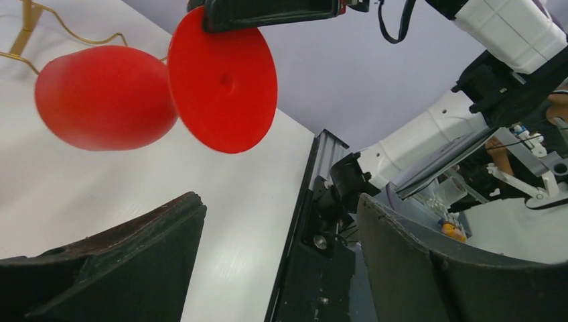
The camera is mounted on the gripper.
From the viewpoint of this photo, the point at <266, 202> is 547 millimetres away.
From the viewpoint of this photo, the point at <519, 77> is 372 millimetres away.
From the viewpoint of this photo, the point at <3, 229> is 309 millimetres away.
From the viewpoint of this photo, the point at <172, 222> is 111 millimetres away.
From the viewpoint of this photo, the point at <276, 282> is 456 millimetres away.
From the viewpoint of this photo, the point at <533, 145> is 710 millimetres away.
